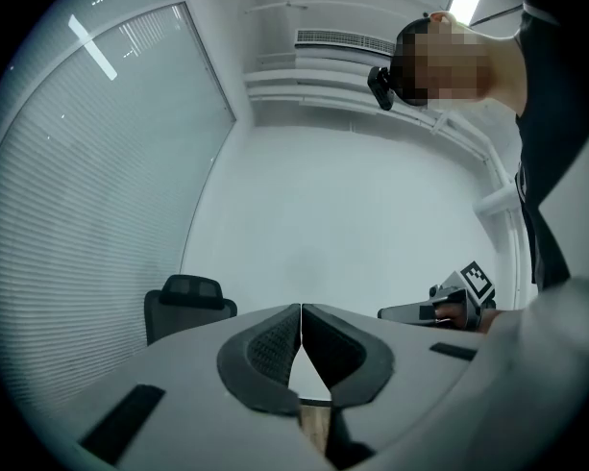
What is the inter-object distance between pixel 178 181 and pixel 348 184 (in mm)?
1273

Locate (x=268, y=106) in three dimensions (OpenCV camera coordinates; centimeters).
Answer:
(-35.5, -168.7, 150.3)

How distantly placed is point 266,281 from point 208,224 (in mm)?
644

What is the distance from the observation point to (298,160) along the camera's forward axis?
127.7 centimetres

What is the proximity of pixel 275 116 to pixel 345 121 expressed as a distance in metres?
0.84

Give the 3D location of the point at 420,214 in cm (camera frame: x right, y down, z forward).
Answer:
(113.4, -18.2, 104.9)

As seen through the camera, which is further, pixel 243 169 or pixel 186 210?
pixel 243 169

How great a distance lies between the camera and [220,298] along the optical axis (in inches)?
29.33

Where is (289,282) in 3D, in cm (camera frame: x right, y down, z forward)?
(-3.7, 34.8, 105.5)

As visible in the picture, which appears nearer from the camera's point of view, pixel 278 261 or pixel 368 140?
pixel 278 261

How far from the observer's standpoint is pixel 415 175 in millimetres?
1131

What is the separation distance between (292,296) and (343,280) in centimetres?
39.5

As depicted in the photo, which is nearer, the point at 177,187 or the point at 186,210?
the point at 177,187

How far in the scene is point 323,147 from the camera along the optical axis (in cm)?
128.6

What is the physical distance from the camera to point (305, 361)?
90.7cm

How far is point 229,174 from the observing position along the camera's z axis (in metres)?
1.22

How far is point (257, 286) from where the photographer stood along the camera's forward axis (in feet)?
3.51

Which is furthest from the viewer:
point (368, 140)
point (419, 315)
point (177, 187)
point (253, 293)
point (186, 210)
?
point (368, 140)

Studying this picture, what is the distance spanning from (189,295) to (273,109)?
2151 mm

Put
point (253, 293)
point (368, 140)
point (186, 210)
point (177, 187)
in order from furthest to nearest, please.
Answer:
point (368, 140) → point (253, 293) → point (186, 210) → point (177, 187)

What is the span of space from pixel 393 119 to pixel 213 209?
91.14 inches

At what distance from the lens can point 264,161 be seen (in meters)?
1.31

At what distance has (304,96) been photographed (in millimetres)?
1083
